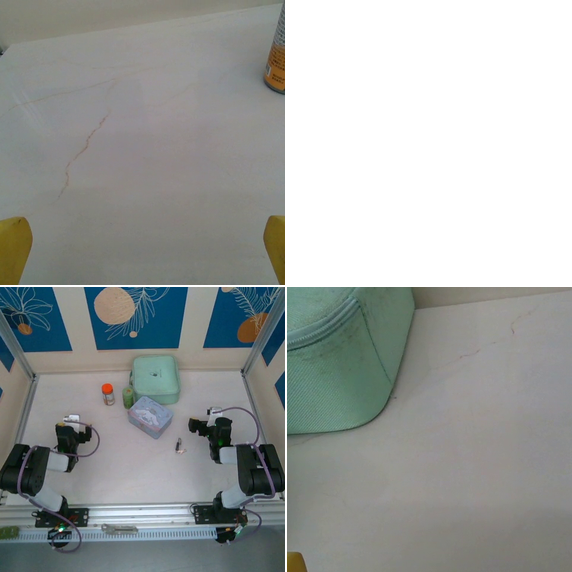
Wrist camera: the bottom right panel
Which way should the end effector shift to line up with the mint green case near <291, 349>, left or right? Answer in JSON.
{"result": "left"}
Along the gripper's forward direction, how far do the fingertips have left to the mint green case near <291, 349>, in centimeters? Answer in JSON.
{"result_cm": 12.3}
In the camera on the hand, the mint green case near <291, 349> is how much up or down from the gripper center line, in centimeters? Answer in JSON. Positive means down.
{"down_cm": -5.3}
